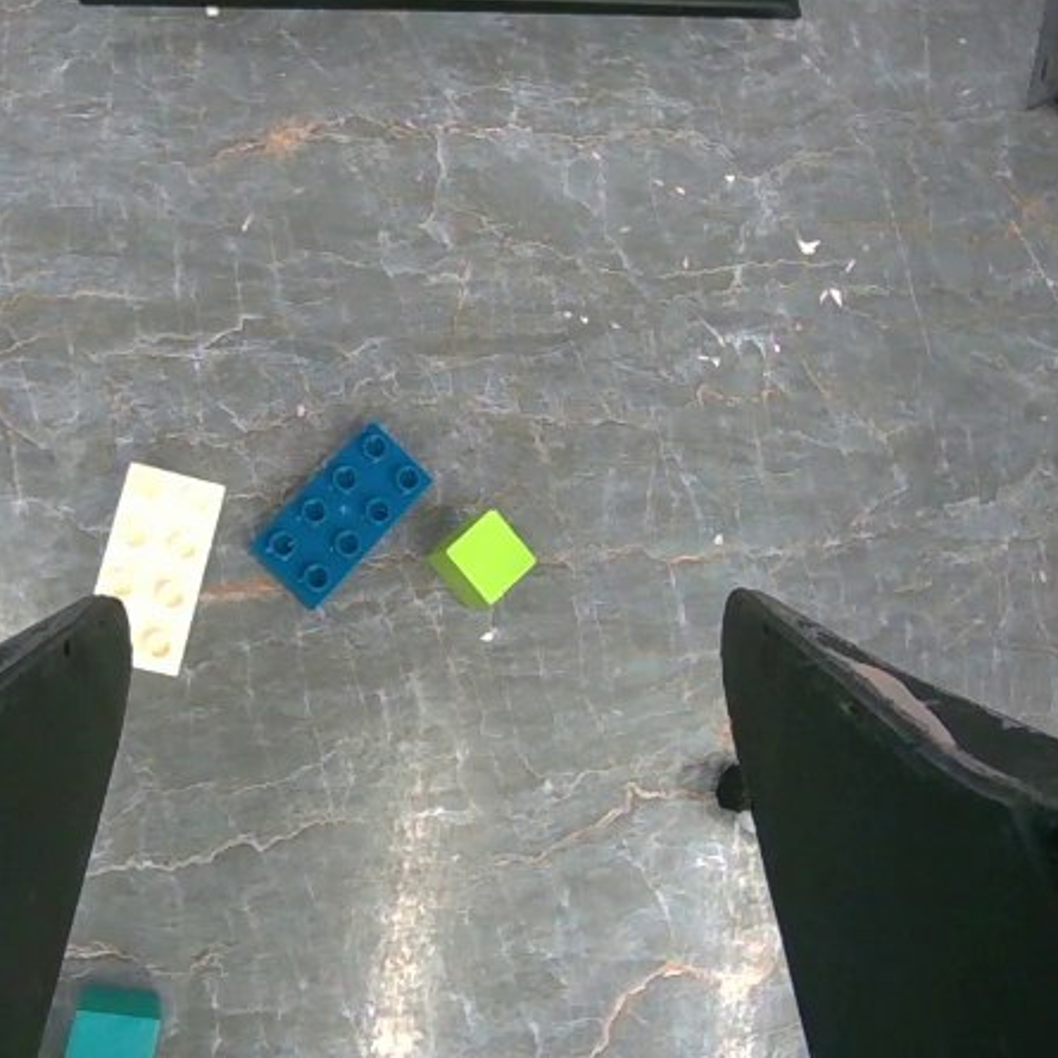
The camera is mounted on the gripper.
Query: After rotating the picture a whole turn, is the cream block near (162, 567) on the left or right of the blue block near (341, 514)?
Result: left
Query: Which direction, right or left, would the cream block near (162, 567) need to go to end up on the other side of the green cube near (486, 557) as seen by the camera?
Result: right
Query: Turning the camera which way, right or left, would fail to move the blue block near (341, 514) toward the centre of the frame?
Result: right
